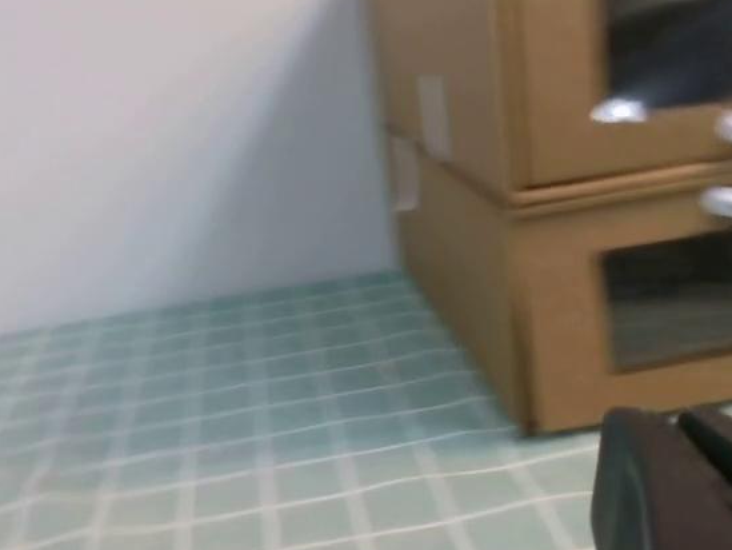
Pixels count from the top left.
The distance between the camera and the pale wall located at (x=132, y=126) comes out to 73 cm.
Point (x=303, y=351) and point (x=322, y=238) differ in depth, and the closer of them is point (x=303, y=351).
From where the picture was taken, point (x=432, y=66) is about 55 cm away.
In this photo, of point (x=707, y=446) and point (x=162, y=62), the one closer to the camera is point (x=707, y=446).
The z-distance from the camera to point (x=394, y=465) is 48 cm.
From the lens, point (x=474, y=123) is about 48 cm away.
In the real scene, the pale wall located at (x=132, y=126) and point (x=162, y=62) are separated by 6 cm, point to point.
